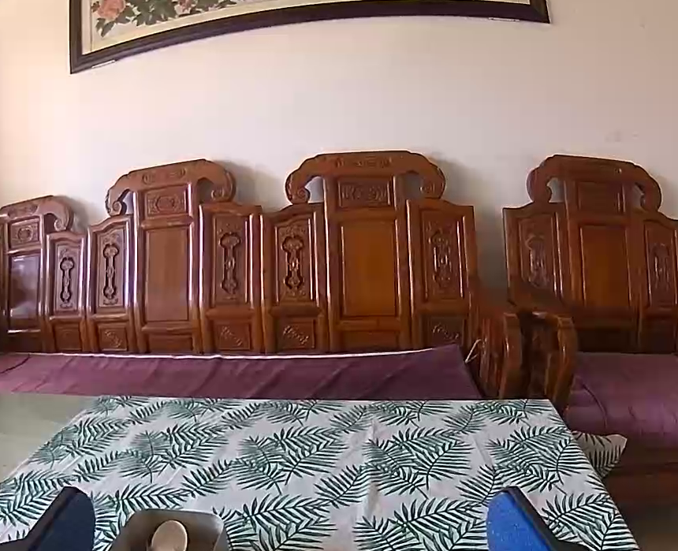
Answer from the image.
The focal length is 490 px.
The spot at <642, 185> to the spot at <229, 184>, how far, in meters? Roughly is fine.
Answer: ~1.5 m
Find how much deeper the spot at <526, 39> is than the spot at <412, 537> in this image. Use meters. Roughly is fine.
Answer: ~1.0 m
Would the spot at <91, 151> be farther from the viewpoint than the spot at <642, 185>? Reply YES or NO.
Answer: YES
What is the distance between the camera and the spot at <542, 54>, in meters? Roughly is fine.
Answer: ~1.5 m
